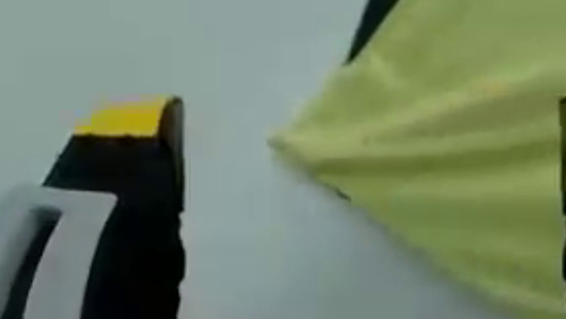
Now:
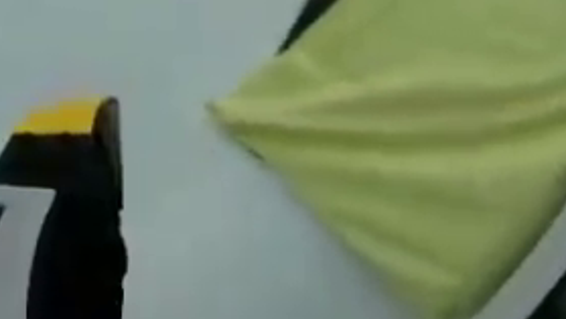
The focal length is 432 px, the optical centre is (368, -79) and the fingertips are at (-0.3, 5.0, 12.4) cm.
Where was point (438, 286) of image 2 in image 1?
[556, 313]
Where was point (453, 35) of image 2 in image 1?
[549, 17]
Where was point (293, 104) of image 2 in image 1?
[375, 128]
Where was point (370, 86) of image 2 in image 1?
[465, 92]
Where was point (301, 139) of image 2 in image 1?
[391, 170]
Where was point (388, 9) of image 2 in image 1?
out of view
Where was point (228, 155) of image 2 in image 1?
[307, 198]
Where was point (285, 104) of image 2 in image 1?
[366, 129]
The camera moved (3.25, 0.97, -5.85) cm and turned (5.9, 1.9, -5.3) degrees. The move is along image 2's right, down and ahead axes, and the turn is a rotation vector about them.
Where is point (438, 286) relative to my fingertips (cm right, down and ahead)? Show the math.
In image 1: (556, 313)
Lens distortion: too large to triangulate
Depth by eye: about 16.0 cm
Right of the camera: about 3.6 cm
Down from the camera: about 18.7 cm
Offset = (right, down, depth) - fingertips = (3.6, 18.7, 16.0) - (-0.3, 5.0, 12.4) = (3.9, 13.7, 3.6) cm
Would closing now pinch that exact spot? no
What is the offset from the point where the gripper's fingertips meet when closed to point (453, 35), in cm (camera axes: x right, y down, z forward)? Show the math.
In image 1: (549, 17)
Lens distortion: too large to triangulate
Depth by eye: about 28.6 cm
Right of the camera: about 5.9 cm
Down from the camera: about 7.8 cm
Offset = (right, down, depth) - fingertips = (5.9, 7.8, 28.6) - (-0.3, 5.0, 12.4) = (6.2, 2.8, 16.2) cm
Would closing now pinch that exact spot? no
